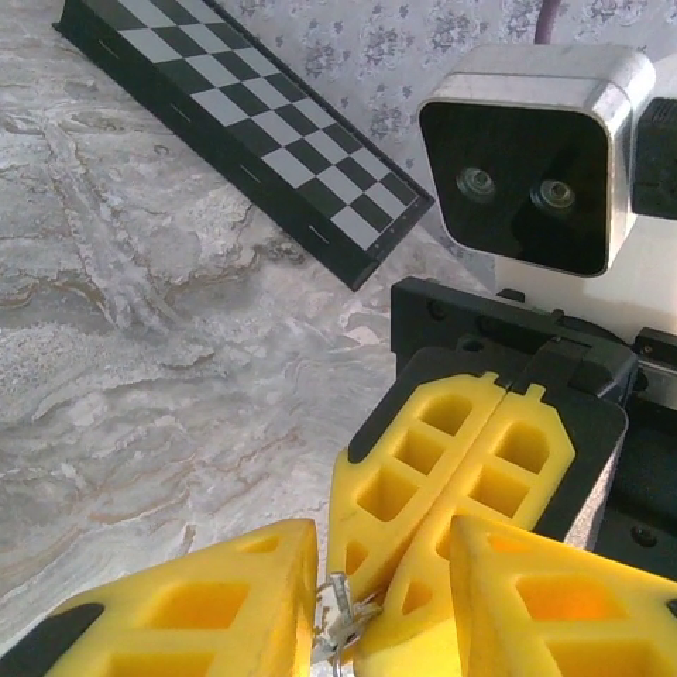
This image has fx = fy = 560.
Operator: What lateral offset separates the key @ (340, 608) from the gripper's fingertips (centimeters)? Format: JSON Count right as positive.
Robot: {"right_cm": -0.7}
